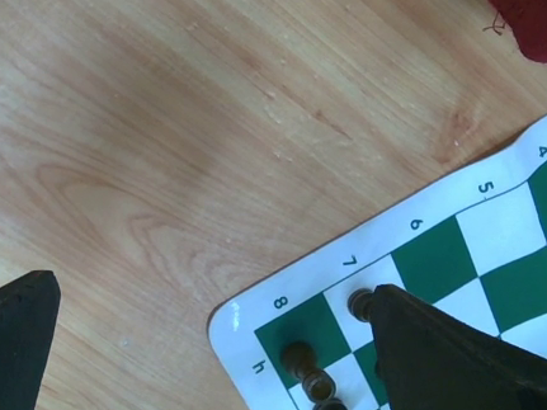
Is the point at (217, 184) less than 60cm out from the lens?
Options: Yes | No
Yes
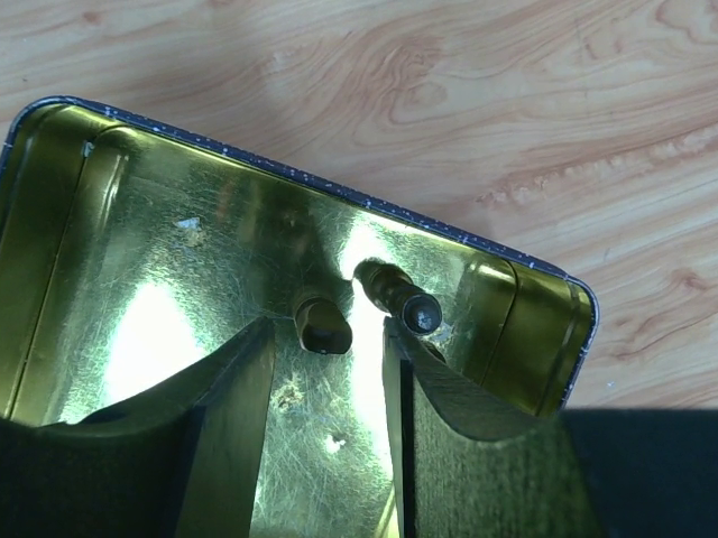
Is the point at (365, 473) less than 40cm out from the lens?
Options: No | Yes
Yes
